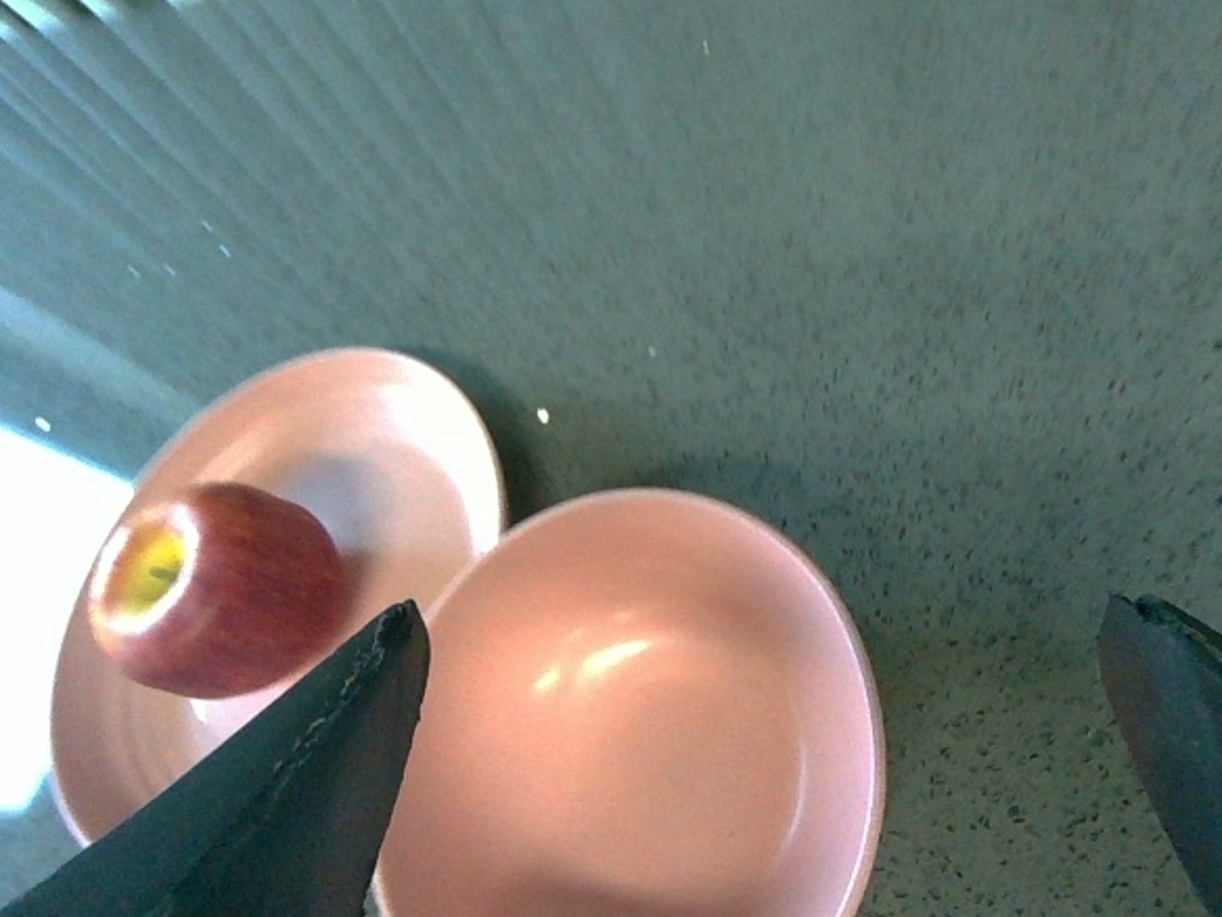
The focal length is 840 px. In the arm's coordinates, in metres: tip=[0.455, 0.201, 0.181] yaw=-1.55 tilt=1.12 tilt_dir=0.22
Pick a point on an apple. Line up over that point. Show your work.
Apple: pixel (220, 591)
Where the gripper would land: (875, 767)
Gap right in the picture: about -0.199 m
Gap up in the picture: about 0.061 m
Picture right, in the arm's axes = (cos(yaw), sin(yaw)) = (cos(-1.55), sin(-1.55)) = (0.021, -1.000)
Picture up, in the arm's axes = (-sin(yaw), cos(yaw)) = (1.000, 0.021)
Move = gap right * picture right + gap up * picture up = -0.199 * (0.021, -1.000) + 0.061 * (1.000, 0.021) = (0.057, 0.200) m
Goal = tip + move = (0.455, 0.201) + (0.057, 0.200) = (0.512, 0.401) m
Length of the move = sqrt(0.057^2 + 0.200^2) = 0.208 m
Lined up before moving (within 0.02 m)? 0.208 >= 0.02, so no
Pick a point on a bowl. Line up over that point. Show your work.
Bowl: pixel (848, 654)
Where the gripper would land: (875, 767)
Gap right in the picture: about -0.003 m
Gap up in the picture: about 0.025 m
Picture right, in the arm's axes = (cos(yaw), sin(yaw)) = (cos(-1.55), sin(-1.55)) = (0.021, -1.000)
Picture up, in the arm's axes = (-sin(yaw), cos(yaw)) = (1.000, 0.021)
Move = gap right * picture right + gap up * picture up = -0.003 * (0.021, -1.000) + 0.025 * (1.000, 0.021) = (0.025, 0.004) m
Goal = tip + move = (0.455, 0.201) + (0.025, 0.004) = (0.480, 0.205) m
Length of the move = sqrt(0.025^2 + 0.004^2) = 0.025 m
Lined up before moving (within 0.02 m)? 0.025 >= 0.02, so no
